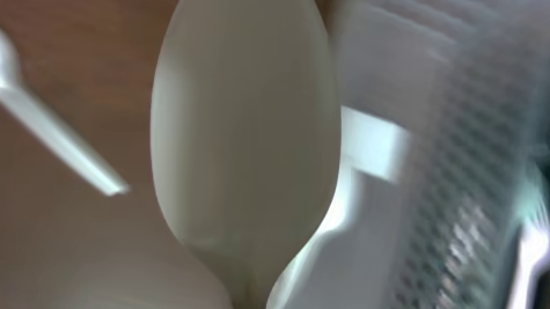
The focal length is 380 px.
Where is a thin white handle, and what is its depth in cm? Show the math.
Location: (50, 130)
Edge pixels: (4, 89), (121, 193)
Span in the image = sqrt((121 - 4)**2 + (193 - 89)**2) = 157 px
Actual span ~ 10.7 cm
Distance = focal length * actual span / span in the image = 380 * 10.7 / 157 = 25.9 cm
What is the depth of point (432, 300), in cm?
25.8
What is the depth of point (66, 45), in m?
0.265
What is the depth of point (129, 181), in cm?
27.2
